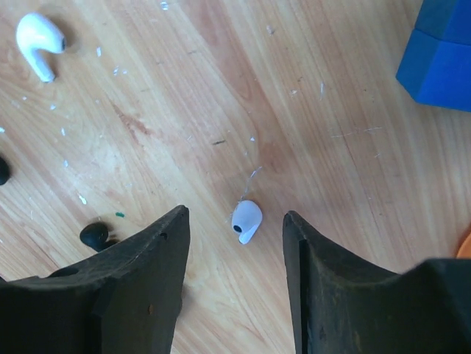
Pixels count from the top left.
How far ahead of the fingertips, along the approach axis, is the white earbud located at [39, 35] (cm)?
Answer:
5.1 cm
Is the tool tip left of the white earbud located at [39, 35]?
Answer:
no
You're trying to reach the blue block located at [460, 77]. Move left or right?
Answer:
right
